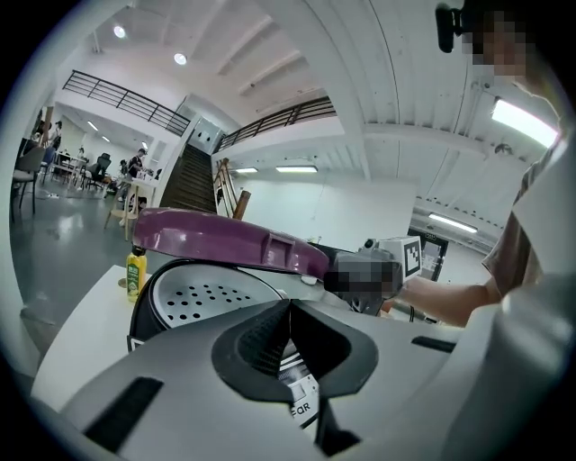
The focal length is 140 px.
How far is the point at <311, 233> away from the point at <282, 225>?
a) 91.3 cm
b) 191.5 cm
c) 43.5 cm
a) 91.3 cm
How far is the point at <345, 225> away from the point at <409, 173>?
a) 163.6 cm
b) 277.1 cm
a) 163.6 cm
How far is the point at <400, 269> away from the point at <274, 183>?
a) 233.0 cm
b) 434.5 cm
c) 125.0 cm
b) 434.5 cm
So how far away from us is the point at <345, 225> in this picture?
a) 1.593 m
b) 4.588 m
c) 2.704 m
c) 2.704 m
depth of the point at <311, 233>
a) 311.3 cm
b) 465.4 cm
a) 311.3 cm
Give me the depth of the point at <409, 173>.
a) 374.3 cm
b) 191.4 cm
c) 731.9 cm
b) 191.4 cm
